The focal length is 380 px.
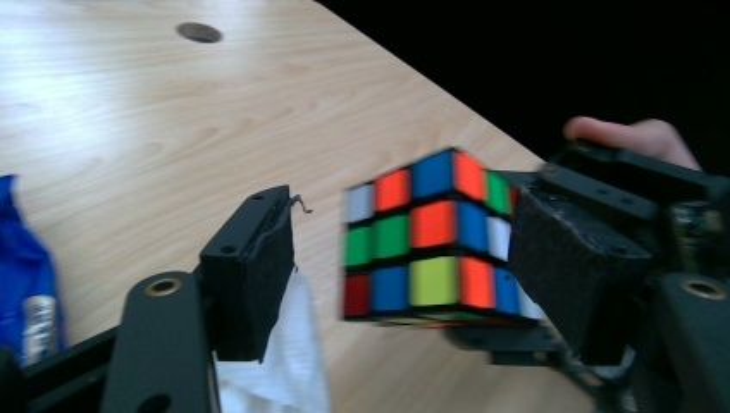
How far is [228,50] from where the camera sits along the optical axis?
0.419 m

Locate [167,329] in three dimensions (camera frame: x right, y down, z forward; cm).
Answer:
(-3.1, 2.0, 5.9)

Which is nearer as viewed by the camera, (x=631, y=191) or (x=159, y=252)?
(x=631, y=191)

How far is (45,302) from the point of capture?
0.159 metres

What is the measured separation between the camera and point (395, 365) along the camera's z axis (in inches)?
8.98

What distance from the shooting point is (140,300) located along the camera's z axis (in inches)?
2.59

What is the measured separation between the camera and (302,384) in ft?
0.666

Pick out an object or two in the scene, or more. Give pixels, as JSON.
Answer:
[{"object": "cube", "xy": [422, 240]}]

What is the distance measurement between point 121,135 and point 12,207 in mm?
112

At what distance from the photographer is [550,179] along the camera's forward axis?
16.4 centimetres

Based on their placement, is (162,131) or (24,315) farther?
(162,131)

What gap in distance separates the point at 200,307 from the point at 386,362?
0.606 feet

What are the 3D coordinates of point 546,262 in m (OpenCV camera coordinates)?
(0.040, 0.012, 0.081)

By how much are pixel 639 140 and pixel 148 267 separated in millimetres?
266

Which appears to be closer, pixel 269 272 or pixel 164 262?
pixel 269 272

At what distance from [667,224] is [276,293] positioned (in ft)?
0.514

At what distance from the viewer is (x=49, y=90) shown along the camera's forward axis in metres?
0.293

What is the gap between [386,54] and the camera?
0.551 meters
